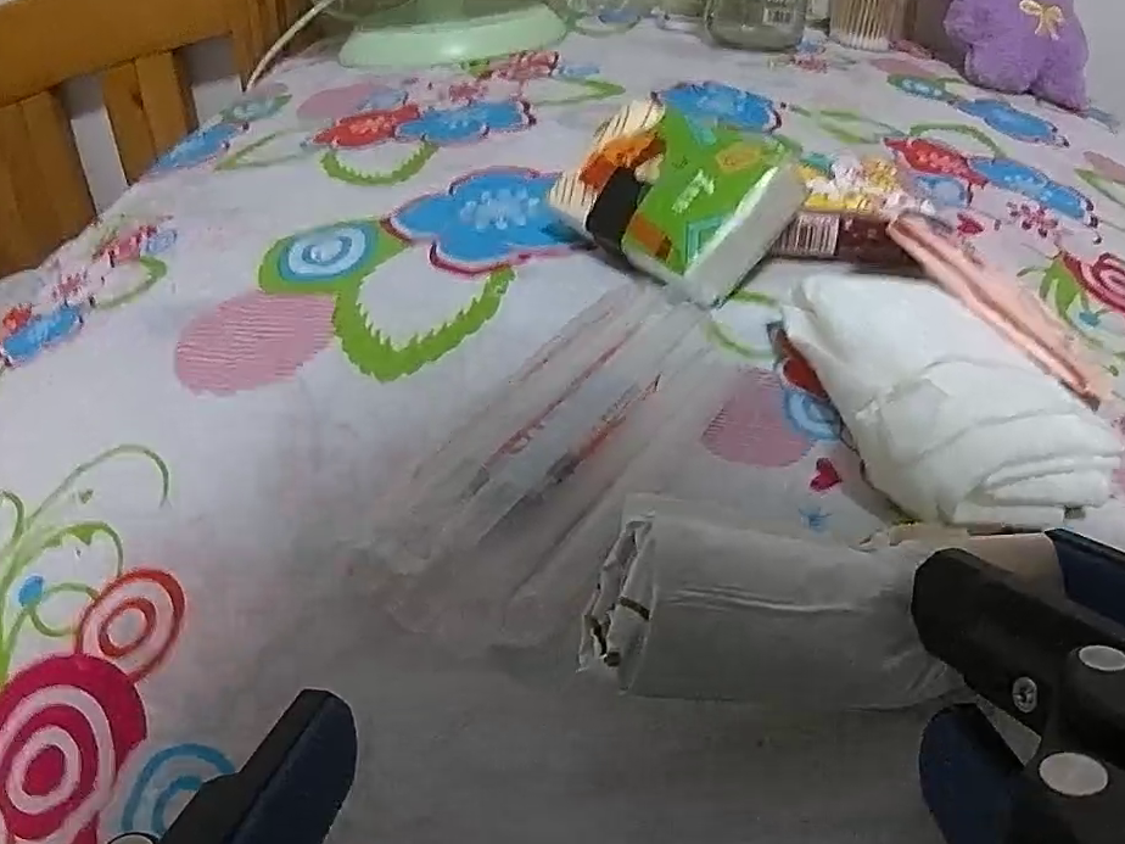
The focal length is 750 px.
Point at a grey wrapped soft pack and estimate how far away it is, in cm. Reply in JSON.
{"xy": [748, 615], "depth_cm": 10.9}
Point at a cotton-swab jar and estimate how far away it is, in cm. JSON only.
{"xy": [869, 1], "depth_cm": 49.2}
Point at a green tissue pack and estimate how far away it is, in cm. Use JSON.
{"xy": [688, 202], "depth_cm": 21.2}
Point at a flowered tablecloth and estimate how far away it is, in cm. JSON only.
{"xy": [503, 836], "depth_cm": 11.4}
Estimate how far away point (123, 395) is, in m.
0.189
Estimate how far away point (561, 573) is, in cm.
15.3
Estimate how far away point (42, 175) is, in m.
0.557
